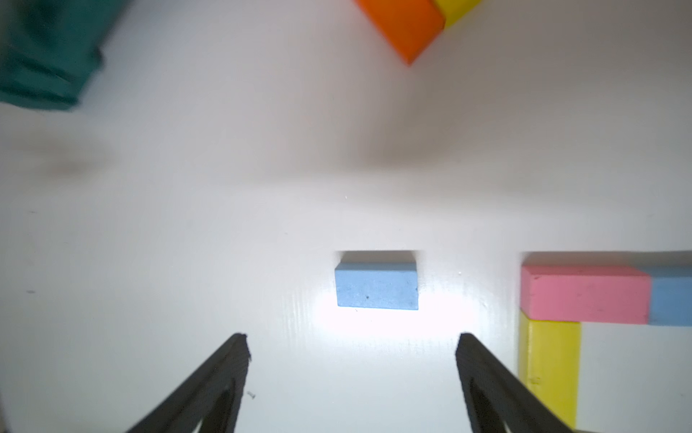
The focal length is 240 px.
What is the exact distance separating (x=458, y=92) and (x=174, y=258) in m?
0.26

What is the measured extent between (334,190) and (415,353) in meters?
0.13

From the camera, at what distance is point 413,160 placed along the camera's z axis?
6.57 inches

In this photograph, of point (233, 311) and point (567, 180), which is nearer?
point (567, 180)

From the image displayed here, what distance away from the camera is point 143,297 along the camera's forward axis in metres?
0.23

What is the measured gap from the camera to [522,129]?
0.500 feet

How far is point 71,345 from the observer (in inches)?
10.46

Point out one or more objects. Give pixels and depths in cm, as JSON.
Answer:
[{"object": "loose light blue block", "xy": [376, 285], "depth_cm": 17.5}]

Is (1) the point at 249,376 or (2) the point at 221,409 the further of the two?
(1) the point at 249,376

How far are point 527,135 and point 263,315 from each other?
23.3 cm

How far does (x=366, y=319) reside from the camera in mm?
190

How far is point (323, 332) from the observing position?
0.654 ft

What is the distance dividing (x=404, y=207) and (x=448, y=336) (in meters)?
0.09

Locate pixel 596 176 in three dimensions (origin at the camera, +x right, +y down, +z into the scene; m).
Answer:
(0.152, -0.021, 0.148)

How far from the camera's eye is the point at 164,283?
22.8 cm

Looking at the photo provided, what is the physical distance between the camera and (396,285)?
17.1cm

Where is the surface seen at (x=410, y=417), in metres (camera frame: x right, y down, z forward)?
(0.050, 0.150, 0.192)

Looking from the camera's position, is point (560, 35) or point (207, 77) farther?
point (207, 77)
